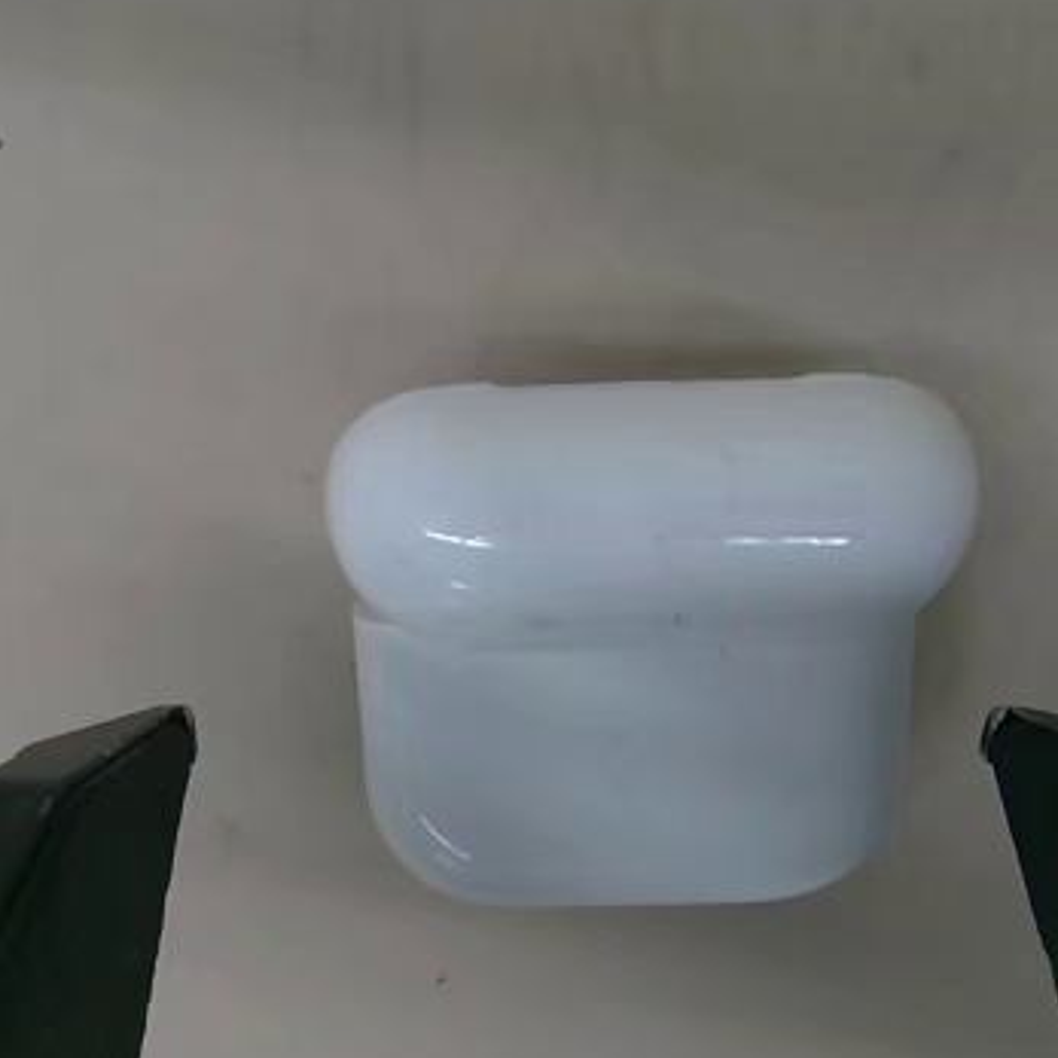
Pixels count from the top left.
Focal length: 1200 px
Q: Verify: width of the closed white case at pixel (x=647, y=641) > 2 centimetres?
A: Yes
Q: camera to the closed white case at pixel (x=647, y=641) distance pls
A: About 94 millimetres
